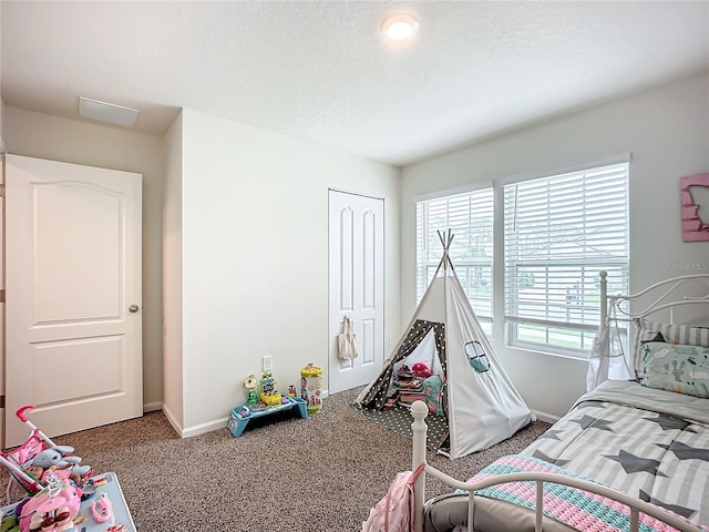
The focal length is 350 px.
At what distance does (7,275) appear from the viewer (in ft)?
8.12

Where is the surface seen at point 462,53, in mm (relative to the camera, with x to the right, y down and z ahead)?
(606, -1191, 1965)

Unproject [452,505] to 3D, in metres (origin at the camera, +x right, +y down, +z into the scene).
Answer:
(0.31, 0.75, 1.09)

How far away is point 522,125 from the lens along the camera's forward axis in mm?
2949

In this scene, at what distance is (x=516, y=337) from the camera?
314cm

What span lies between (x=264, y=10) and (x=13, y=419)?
3132 mm

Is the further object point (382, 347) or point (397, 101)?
point (382, 347)

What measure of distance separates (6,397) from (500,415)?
3527 millimetres

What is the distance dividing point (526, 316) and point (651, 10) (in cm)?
215

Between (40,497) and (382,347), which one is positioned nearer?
(40,497)

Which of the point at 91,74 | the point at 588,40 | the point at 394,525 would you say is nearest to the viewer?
the point at 394,525

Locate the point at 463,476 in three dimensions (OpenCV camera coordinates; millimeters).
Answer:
(661, 1272, 2121)

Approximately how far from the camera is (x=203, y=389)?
2727 mm

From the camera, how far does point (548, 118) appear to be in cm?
280

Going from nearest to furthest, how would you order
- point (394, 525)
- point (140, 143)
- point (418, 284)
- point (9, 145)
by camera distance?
point (394, 525) < point (9, 145) < point (140, 143) < point (418, 284)

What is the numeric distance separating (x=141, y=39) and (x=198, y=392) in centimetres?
234

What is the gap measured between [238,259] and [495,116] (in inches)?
93.8

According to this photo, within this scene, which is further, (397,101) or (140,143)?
(140,143)

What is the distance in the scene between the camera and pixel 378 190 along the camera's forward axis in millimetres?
3977

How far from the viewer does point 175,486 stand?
2.04 m

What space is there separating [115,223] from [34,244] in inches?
21.1

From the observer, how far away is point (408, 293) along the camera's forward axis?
4.14 metres

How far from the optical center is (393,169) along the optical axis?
13.5 feet
